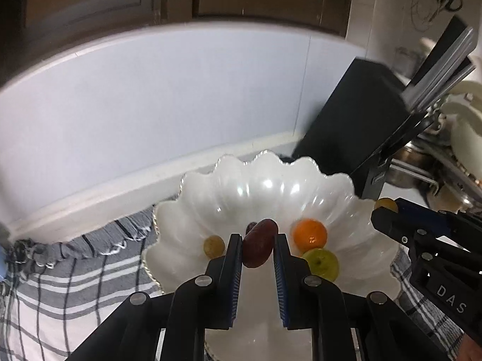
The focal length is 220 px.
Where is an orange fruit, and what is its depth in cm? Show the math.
Pixel: (309, 234)
Endpoints: (293, 238), (326, 229)
Size in the image = sqrt((326 - 293)**2 + (238 - 229)**2) = 34 px
Real size ~ 4.3 cm
Distance from the camera = focal length * real size / size in the image = 220 * 4.3 / 34 = 27.8 cm
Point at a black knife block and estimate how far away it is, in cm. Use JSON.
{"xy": [362, 116], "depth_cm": 25.2}
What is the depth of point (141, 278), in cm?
22.6
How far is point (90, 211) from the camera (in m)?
0.252
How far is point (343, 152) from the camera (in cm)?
30.3
